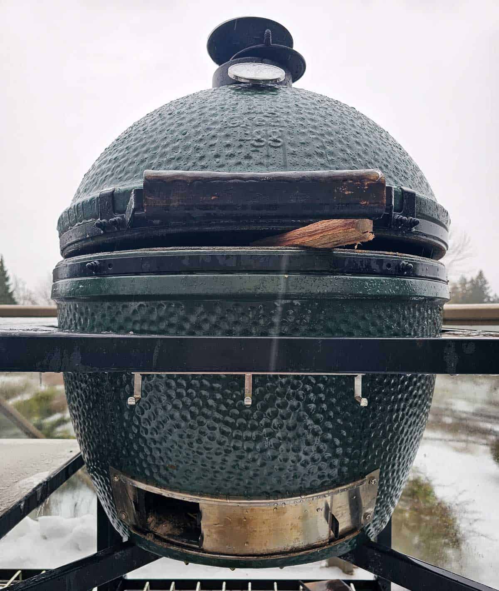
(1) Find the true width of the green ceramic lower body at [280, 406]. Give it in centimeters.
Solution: 46.6 cm.
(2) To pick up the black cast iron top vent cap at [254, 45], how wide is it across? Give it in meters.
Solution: 0.163 m.
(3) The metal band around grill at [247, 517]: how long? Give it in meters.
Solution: 0.335 m.
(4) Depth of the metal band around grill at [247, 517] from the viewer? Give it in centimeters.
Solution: 61.5 cm.
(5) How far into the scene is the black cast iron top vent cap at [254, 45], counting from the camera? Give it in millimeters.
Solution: 817 mm.
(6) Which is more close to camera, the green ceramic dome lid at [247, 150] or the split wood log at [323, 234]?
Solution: The split wood log.
